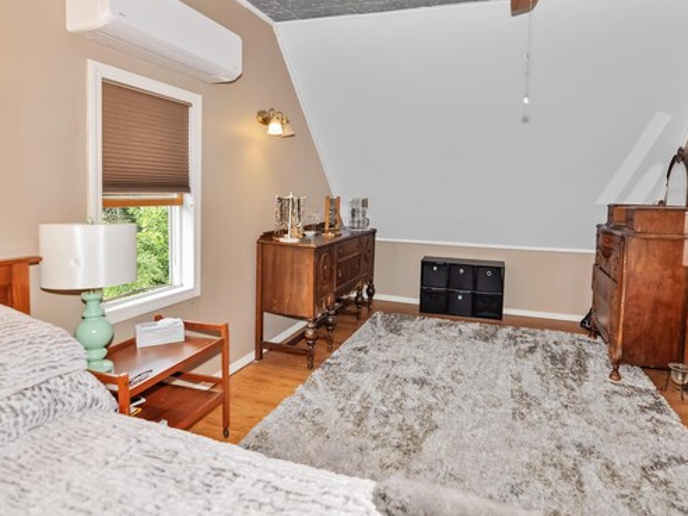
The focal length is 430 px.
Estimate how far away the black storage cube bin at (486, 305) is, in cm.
469.5
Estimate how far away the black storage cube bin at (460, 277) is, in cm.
478.1
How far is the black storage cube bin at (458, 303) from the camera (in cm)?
477.0
